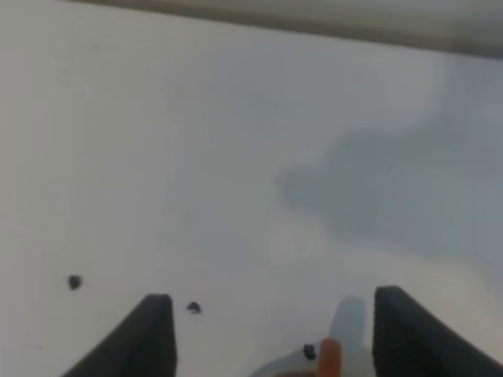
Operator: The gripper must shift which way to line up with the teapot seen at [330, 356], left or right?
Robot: Easy: right.
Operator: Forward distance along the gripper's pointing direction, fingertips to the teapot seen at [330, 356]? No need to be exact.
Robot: Close to 10 cm.
